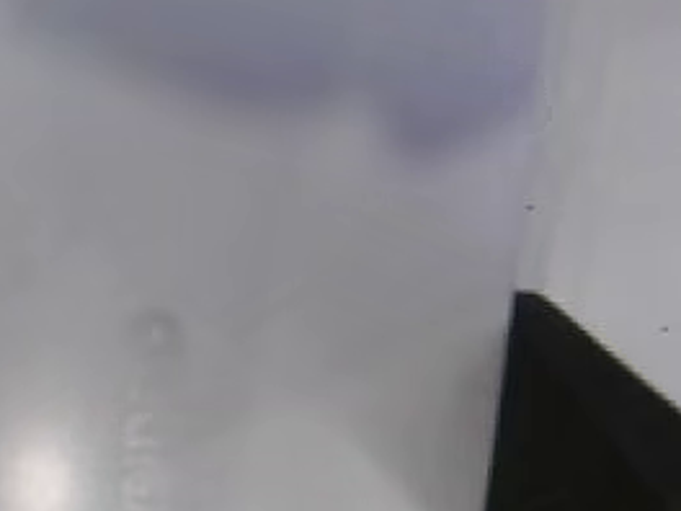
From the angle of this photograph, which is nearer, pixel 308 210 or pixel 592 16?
pixel 308 210

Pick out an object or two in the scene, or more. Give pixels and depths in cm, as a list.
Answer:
- eraser [153,127]: 9.6 cm

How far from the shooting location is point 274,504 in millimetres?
115

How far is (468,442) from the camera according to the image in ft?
0.386

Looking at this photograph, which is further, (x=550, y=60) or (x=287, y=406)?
(x=550, y=60)

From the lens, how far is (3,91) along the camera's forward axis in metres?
0.093

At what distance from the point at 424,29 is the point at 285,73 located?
0.011 m

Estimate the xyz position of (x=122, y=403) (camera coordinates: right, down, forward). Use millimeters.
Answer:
(-18, 13, 107)

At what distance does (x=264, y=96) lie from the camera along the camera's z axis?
3.81 inches

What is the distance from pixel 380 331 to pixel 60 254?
2.8cm

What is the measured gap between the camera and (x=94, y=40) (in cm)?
9.2

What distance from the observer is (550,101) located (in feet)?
0.700

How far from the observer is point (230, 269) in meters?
0.103

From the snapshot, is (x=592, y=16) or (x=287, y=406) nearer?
(x=287, y=406)

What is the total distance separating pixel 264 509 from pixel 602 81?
4.74 inches

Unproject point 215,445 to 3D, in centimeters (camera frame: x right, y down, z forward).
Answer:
(-1.1, 1.6, 11.1)

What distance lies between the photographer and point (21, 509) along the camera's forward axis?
0.111 m

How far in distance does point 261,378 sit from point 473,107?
0.029 m
